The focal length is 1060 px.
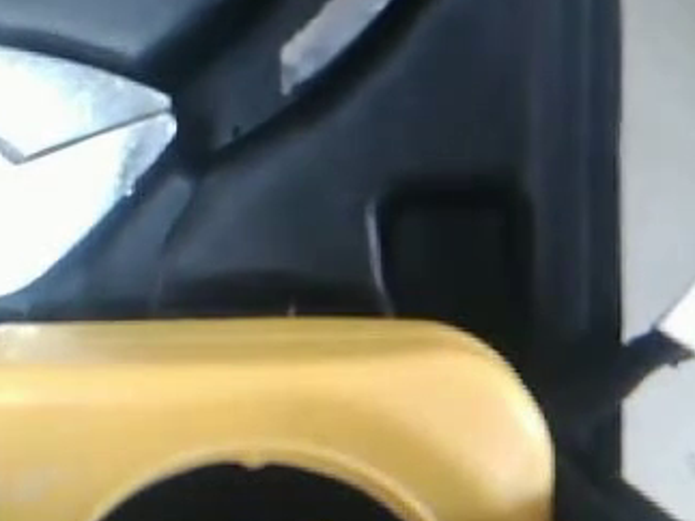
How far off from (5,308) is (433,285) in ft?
0.177

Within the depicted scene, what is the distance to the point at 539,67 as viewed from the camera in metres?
0.126

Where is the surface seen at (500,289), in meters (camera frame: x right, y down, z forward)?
(0.018, 0.004, 0.133)

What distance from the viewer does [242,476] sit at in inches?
3.73

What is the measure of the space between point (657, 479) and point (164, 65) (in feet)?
0.297

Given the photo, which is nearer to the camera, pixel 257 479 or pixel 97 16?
pixel 257 479

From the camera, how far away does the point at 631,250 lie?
155mm

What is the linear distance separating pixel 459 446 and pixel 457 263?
39 mm

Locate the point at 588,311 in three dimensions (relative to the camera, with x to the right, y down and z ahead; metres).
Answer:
(0.027, 0.006, 0.126)

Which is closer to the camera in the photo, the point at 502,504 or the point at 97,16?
the point at 502,504

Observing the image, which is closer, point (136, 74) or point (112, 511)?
point (112, 511)

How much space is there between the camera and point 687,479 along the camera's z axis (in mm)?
158

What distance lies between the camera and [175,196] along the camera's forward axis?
0.435ft

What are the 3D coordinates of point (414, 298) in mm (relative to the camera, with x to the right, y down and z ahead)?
(8, 5, 133)

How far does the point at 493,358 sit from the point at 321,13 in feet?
0.155

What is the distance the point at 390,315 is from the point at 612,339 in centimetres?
2.5

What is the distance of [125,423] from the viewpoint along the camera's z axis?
0.310 feet

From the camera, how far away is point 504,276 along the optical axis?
0.132 m

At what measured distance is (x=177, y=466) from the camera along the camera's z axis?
94 mm

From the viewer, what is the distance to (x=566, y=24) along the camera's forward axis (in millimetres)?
125
